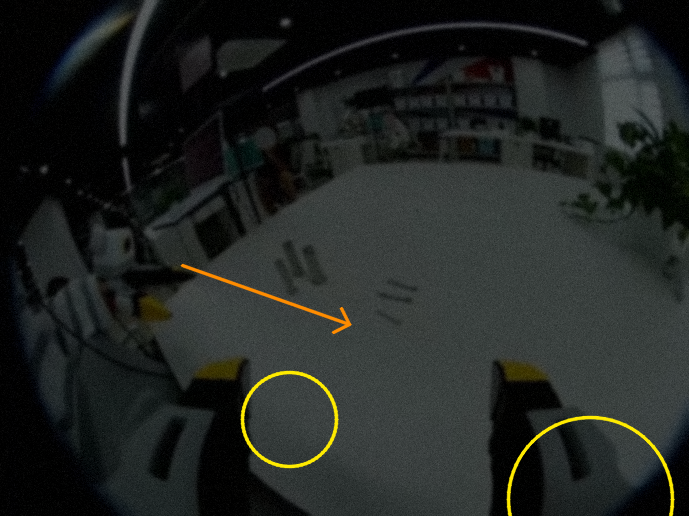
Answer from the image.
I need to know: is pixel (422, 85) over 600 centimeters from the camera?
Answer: no
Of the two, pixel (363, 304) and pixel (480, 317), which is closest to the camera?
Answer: Closer: pixel (480, 317)
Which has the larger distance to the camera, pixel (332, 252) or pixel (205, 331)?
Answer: Pixel (332, 252) lies farther out.
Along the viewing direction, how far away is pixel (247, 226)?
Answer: Estimated at 197.5 centimeters.
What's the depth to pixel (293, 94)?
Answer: Its depth is about 474.3 centimeters.
